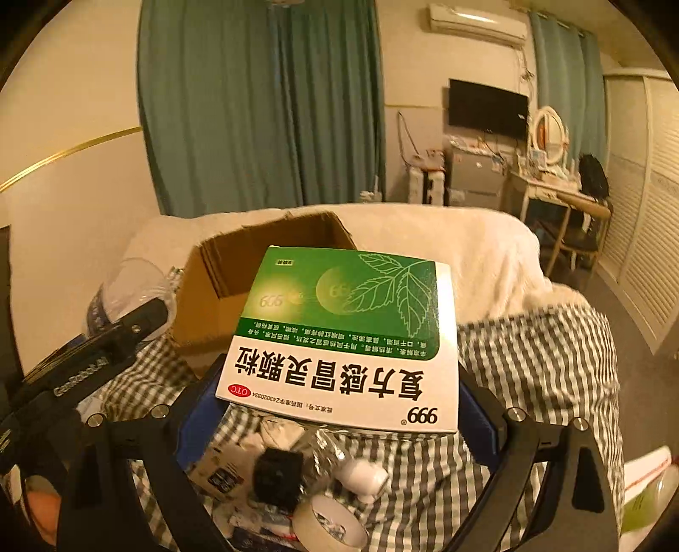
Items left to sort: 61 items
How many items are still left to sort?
There are 61 items left to sort.
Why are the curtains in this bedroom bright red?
The curtains aren't red; they are a teal or blue-green colour.
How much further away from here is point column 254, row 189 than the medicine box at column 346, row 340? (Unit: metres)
1.74 m.
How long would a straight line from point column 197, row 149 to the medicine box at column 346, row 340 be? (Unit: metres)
1.56 m.
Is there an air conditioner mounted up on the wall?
Yes, a white air conditioner is mounted high on the wall.
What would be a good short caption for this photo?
Gripper holding a box above a bed
